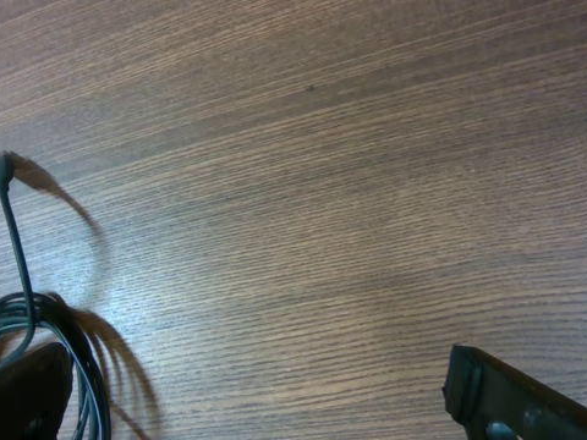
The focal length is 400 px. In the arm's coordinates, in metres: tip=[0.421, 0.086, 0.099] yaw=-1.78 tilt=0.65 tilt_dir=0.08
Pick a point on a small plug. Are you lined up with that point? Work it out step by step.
Small plug: pixel (1, 166)
Spot straight below the gripper: (311, 328)
Error right in the picture ≈ -0.197 m
Error up in the picture ≈ 0.097 m
Picture right, in the arm's axes = (cos(yaw), sin(yaw)) = (cos(-1.78), sin(-1.78)) = (-0.208, -0.978)
Picture up, in the arm's axes = (-sin(yaw), cos(yaw)) = (0.978, -0.208)
Move = error right × picture right + error up × picture up = -0.197 × (-0.208, -0.978) + 0.097 × (0.978, -0.208) = (0.136, 0.172) m
Target = tip + move = (0.421, 0.086) + (0.136, 0.172) = (0.557, 0.258) m
Distance to move = √(0.136² + 0.172²) = 0.219 m
Lined up (within 0.02 m)? 0.219 ≥ 0.02, so no
